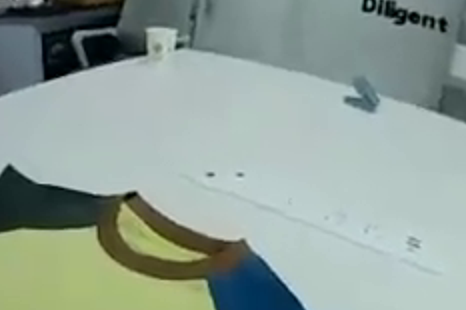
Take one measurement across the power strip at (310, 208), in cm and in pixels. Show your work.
True size ≈ 26.0 cm
Edge pixels: (208, 170), (432, 255)
Size in the image = √((432 - 208)² + (255 - 170)²) = 240 px
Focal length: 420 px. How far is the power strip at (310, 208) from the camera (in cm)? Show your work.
Depth = focal length × true size / size in the image = 420 × 26.0 / 240 = 45.5 cm
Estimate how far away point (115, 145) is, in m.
0.512
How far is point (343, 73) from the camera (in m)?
2.500
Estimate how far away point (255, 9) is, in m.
2.291
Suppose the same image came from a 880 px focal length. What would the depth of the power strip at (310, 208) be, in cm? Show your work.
Depth = focal length × true size / size in the image = 880 × 26.0 / 240 = 95.3 cm
